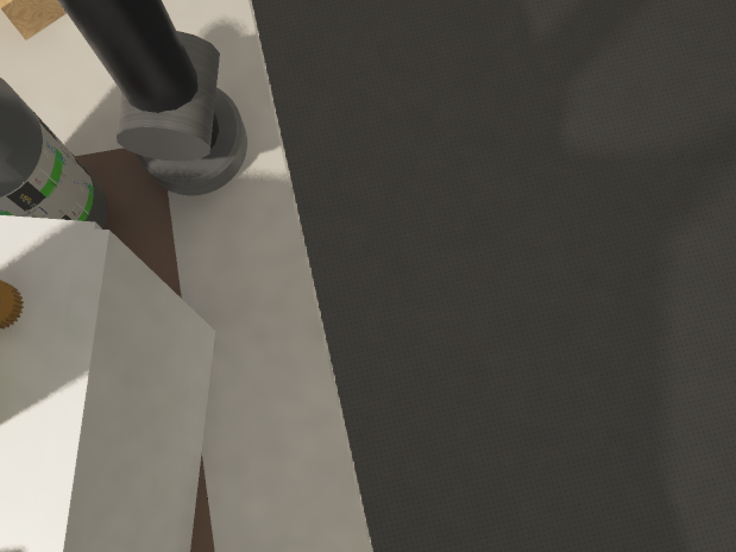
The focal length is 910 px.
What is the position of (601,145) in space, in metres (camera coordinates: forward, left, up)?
(1.747, -0.446, 0.249)

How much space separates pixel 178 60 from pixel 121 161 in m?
0.19

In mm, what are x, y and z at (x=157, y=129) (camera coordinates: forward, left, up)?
(612, 143, 100)

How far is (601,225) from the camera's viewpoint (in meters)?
1.71

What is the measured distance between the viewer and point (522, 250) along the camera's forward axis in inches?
67.01

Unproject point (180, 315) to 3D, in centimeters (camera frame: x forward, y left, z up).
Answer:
(58.3, 12.2, -2.6)

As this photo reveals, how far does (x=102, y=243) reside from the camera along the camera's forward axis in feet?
1.38

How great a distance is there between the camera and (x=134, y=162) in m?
0.74

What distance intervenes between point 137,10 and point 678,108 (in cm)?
146.9

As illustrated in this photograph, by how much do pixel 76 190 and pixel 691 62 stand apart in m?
1.45

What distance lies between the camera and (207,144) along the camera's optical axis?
63.6 cm

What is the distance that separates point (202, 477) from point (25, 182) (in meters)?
0.26

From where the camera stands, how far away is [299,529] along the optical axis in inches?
26.66

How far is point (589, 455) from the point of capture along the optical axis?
161.8cm

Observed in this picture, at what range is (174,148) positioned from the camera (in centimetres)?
64.6

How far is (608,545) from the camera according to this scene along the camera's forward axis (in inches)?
62.37
